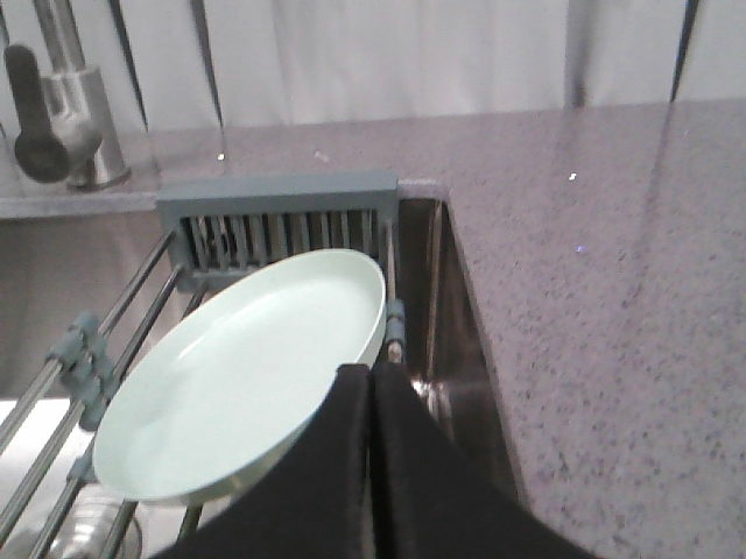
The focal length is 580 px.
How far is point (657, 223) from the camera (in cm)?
37.3
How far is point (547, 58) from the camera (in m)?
0.572
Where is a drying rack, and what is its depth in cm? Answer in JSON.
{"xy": [213, 250], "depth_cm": 48.1}
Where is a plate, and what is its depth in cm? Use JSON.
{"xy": [211, 408], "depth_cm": 33.5}
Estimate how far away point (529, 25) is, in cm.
55.6
